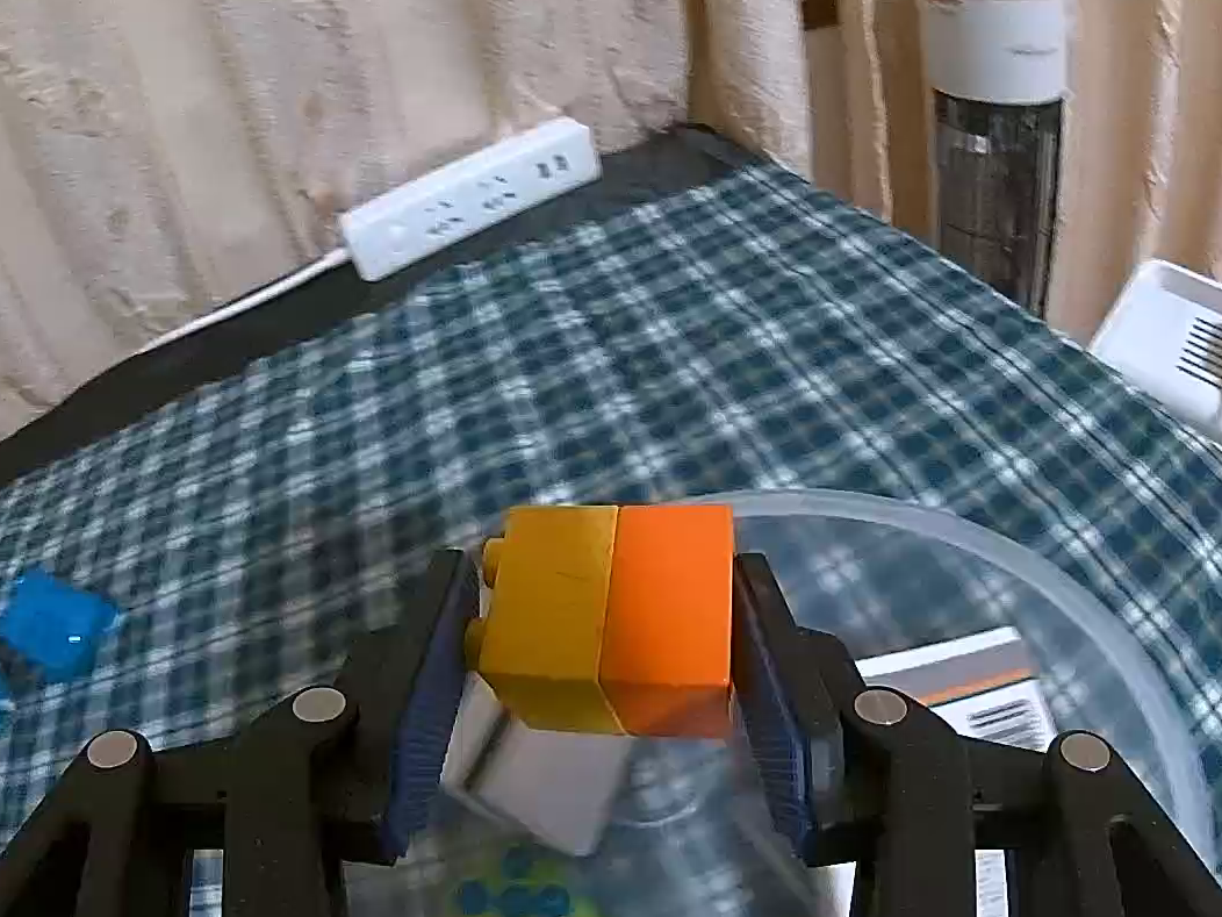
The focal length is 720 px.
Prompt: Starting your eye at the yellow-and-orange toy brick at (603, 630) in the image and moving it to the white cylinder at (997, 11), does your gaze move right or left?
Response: right

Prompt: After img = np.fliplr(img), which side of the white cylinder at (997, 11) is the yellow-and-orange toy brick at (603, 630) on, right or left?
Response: right

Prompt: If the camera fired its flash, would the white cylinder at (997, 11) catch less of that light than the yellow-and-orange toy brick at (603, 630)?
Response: yes

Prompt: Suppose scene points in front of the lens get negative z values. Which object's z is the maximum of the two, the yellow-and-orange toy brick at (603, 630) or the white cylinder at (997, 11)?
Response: the yellow-and-orange toy brick

